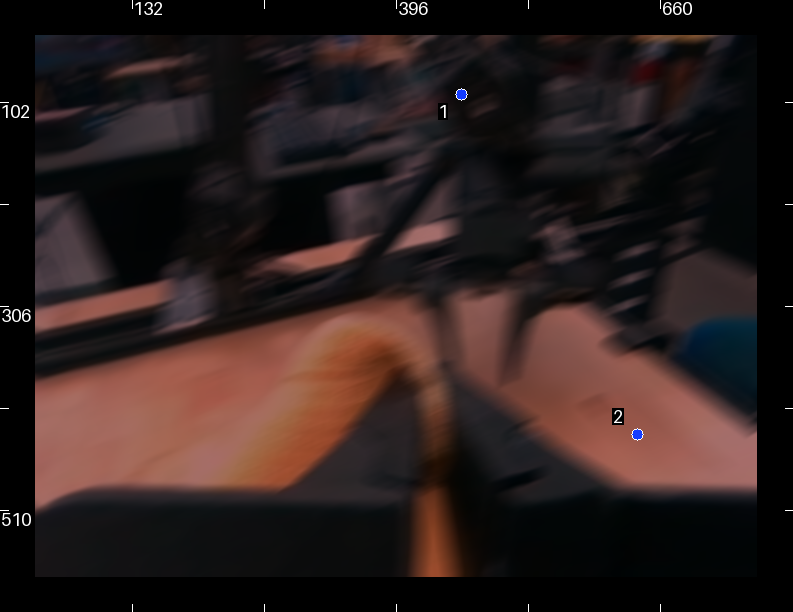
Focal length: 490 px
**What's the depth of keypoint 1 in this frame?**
39.9 cm

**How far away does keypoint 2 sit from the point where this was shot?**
37.4 cm

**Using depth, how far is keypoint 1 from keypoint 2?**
30.2 cm

